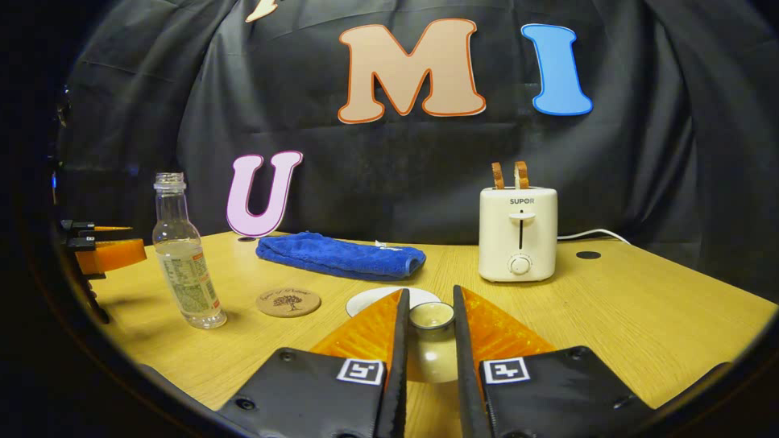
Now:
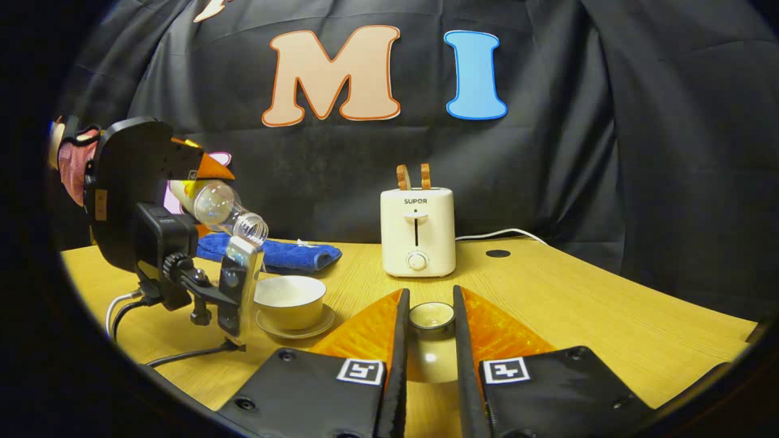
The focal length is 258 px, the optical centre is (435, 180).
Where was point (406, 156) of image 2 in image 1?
[494, 154]
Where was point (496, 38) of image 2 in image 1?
[572, 31]
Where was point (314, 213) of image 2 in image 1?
[394, 214]
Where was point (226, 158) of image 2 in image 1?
[297, 157]
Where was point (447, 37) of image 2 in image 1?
[524, 30]
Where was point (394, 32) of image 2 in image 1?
[470, 25]
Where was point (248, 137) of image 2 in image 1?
[322, 135]
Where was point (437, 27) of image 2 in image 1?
[512, 21]
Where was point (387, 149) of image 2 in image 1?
[474, 146]
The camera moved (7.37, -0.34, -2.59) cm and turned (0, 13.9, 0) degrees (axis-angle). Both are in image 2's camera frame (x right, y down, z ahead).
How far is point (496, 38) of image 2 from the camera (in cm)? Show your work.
In image 1: (572, 31)
Lens distortion: too large to triangulate
Depth by eye: about 74.4 cm
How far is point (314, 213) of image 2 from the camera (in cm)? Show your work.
In image 1: (394, 214)
Lens distortion: too large to triangulate
Depth by eye: about 70.9 cm
